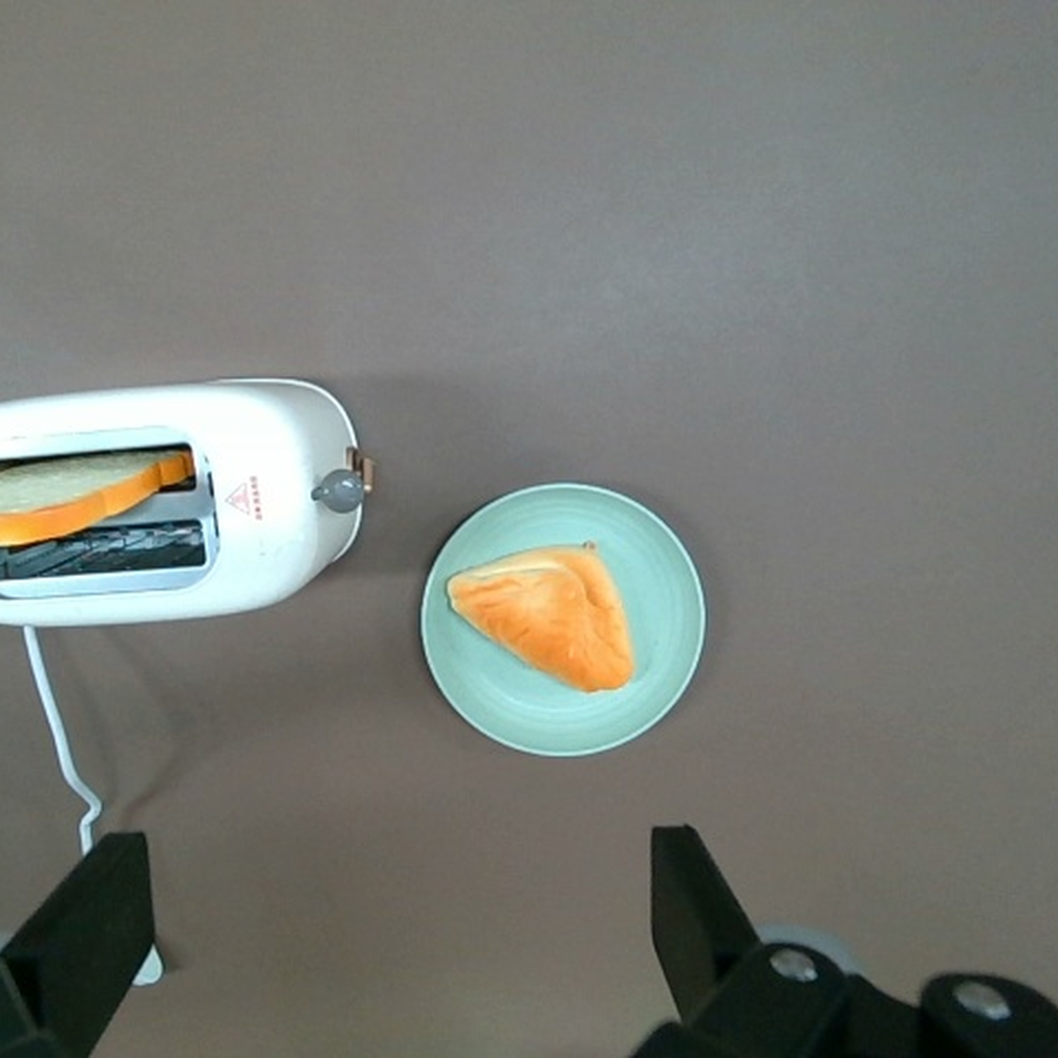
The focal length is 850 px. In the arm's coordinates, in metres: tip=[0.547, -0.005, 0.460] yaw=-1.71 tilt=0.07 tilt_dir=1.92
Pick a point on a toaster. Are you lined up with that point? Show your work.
Toaster: at (234, 538)
Going straight down, the gripper lands at: (490, 503)
Offset right in the picture ~ -0.133 m
Offset up in the picture ~ 0.001 m
Picture right, in the arm's axes = (cos(yaw), sin(yaw)) = (cos(-1.71), sin(-1.71)) = (-0.139, -0.990)
Picture up, in the arm's axes = (-sin(yaw), cos(yaw)) = (0.990, -0.139)
Move = offset right * picture right + offset up * picture up = -0.133 * (-0.139, -0.990) + 0.001 * (0.990, -0.139) = (0.019, 0.132) m
New position = tip + move = (0.547, -0.005) + (0.019, 0.132) = (0.566, 0.127) m
Distance to move = sqrt(0.019**2 + 0.132**2) = 0.133 m
Lined up (within 0.02 m)? 0.133 >= 0.02, so no
